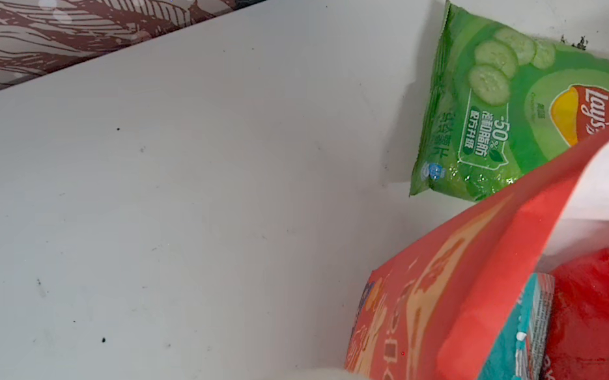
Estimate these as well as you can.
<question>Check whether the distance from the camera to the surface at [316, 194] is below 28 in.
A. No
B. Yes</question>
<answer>B</answer>
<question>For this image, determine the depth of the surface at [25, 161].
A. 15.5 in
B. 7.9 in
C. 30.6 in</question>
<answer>A</answer>
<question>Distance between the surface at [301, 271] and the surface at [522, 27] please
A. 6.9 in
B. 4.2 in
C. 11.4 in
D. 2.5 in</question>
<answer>C</answer>
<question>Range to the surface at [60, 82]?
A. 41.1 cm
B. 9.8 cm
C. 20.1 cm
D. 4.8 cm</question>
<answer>A</answer>
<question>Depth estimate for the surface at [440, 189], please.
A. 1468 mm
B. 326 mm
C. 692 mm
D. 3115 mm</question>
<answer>B</answer>
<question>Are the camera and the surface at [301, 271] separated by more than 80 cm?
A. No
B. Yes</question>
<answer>A</answer>
